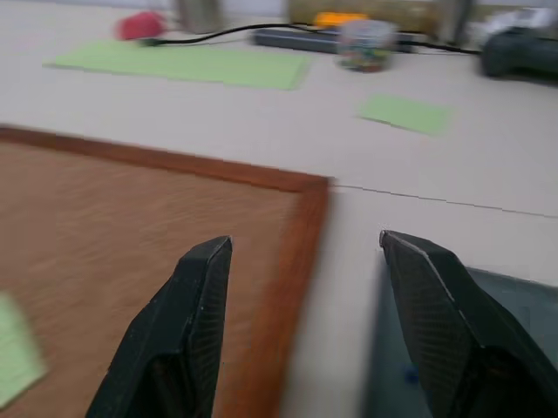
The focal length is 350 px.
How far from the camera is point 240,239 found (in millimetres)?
185

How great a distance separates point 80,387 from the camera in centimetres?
13.0

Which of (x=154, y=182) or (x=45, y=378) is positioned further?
(x=154, y=182)

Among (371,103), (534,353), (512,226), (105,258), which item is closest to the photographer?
(534,353)

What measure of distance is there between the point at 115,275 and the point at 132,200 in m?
0.055

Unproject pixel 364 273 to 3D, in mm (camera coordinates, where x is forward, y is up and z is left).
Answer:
(184, -34, -48)

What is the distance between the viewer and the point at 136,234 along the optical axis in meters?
0.186

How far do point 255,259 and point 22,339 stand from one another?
0.105 meters

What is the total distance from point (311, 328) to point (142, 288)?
0.082 metres

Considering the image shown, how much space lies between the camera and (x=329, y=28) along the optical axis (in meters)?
0.459

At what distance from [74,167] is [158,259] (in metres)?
0.108

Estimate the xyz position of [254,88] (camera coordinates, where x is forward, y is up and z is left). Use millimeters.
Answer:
(352, 124, 21)

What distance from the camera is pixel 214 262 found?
0.266 ft

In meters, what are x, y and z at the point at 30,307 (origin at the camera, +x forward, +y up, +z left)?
(0.154, -0.044, 0.110)

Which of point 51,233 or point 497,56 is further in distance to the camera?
point 497,56

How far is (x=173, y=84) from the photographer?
35.8 centimetres

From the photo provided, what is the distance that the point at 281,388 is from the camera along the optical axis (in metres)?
0.139

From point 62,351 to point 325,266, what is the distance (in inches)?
5.01

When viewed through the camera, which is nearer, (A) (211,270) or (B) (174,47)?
(A) (211,270)

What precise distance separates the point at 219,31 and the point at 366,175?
36.5 centimetres

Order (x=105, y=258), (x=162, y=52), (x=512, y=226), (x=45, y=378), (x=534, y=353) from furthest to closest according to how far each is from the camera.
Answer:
(x=162, y=52) > (x=512, y=226) > (x=105, y=258) > (x=45, y=378) > (x=534, y=353)

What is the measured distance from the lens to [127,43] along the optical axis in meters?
0.455

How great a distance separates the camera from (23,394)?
0.418 ft
